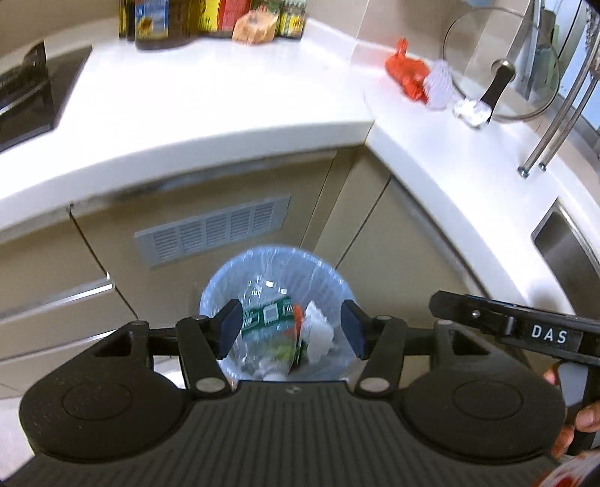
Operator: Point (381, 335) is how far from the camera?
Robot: Approximately 8.7 cm.
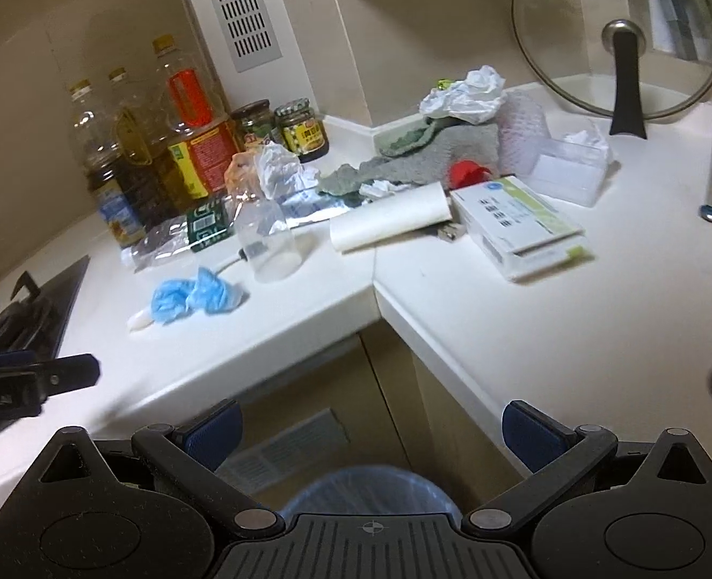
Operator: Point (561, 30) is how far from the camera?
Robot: Approximately 52.2 cm.
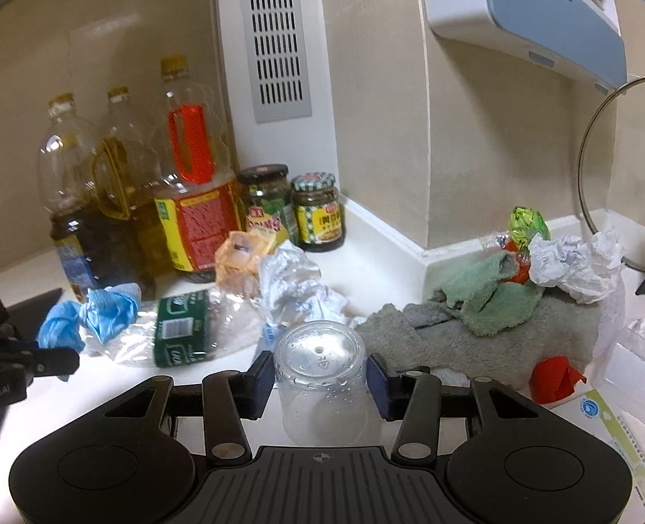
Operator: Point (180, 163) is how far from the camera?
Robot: Approximately 33.4 cm.
